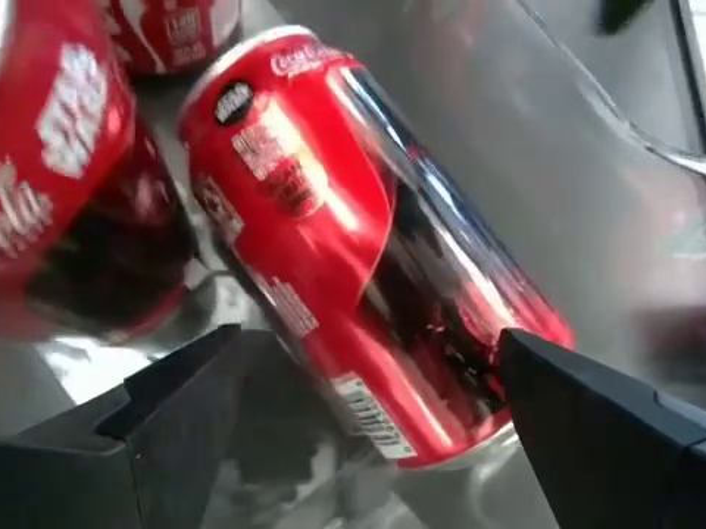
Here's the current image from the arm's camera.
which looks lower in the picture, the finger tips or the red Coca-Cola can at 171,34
In the picture, the finger tips appear lower than the red Coca-Cola can at 171,34.
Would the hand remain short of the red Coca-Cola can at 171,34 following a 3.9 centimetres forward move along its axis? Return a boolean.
true
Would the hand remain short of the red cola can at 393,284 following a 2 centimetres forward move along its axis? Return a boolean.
false
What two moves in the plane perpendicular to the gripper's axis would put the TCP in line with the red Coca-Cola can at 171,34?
Move 6 centimetres to the left and 7 centimetres up.
